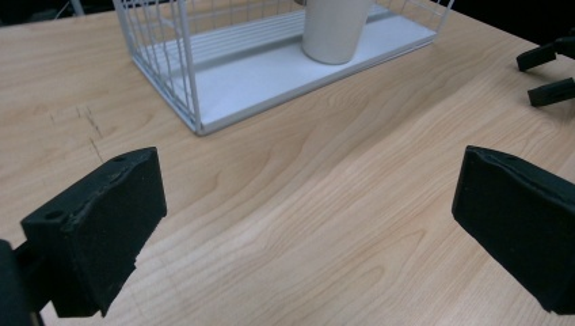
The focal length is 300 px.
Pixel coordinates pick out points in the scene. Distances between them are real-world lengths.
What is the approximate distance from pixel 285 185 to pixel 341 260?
0.072 m

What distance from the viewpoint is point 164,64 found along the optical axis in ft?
1.020

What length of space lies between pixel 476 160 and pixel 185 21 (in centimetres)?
19.0

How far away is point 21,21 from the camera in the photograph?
1.607 m

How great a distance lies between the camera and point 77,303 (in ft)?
0.193

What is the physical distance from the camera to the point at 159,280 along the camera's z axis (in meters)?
0.180

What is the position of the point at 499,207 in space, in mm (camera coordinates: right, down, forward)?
(53, 11, 72)

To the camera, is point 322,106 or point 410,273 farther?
point 322,106

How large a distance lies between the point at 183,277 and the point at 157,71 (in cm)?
21.8

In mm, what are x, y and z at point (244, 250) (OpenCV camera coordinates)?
(-29, 59, 199)

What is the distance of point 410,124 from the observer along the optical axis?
31.3cm

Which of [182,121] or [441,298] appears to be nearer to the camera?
[441,298]

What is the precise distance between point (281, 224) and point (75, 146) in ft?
0.604

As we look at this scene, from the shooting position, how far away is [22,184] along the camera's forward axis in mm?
213

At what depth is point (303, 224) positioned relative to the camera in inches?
8.52

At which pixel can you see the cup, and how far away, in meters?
[332, 26], 0.306 meters

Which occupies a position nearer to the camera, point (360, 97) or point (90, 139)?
point (90, 139)

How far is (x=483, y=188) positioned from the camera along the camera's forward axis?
0.076m
